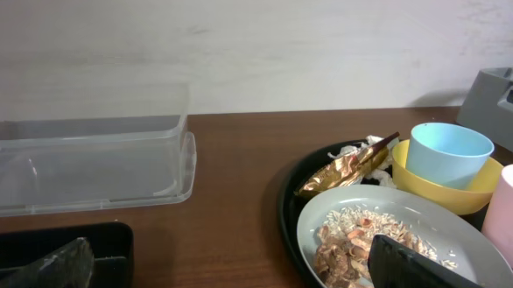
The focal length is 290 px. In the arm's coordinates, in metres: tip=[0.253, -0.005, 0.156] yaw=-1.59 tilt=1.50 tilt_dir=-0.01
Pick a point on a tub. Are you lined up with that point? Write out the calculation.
Tub: at (75, 164)
Where the gripper would land, going straight down: below the image
Gap right in the image: about -0.210 m
Gap up in the image: about 0.244 m
Image right, in the arm's axes = (cos(yaw), sin(yaw)) = (cos(-1.59), sin(-1.59)) = (-0.019, -1.000)
Image up, in the arm's axes = (-sin(yaw), cos(yaw)) = (1.000, -0.019)
Move = gap right * image right + gap up * image up = -0.210 * (-0.019, -1.000) + 0.244 * (1.000, -0.019) = (0.248, 0.205) m
Goal = tip + move = (0.253, -0.005) + (0.248, 0.205) = (0.501, 0.200) m
Distance to move = sqrt(0.248^2 + 0.205^2) = 0.322 m
Lined up (within 0.02 m)? 0.322 >= 0.02, so no
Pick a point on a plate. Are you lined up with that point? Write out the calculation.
Plate: at (442, 242)
Where the gripper would land, going straight down: below the image
Gap right in the image: about 0.223 m
Gap up in the image: about 0.151 m
Image right, in the arm's axes = (cos(yaw), sin(yaw)) = (cos(-1.59), sin(-1.59)) = (-0.019, -1.000)
Image up, in the arm's axes = (-sin(yaw), cos(yaw)) = (1.000, -0.019)
Move = gap right * image right + gap up * image up = 0.223 * (-0.019, -1.000) + 0.151 * (1.000, -0.019) = (0.147, -0.226) m
Goal = tip + move = (0.253, -0.005) + (0.147, -0.226) = (0.400, -0.231) m
Distance to move = sqrt(0.147^2 + (-0.226)^2) = 0.270 m
Lined up (within 0.02 m)? 0.270 >= 0.02, so no
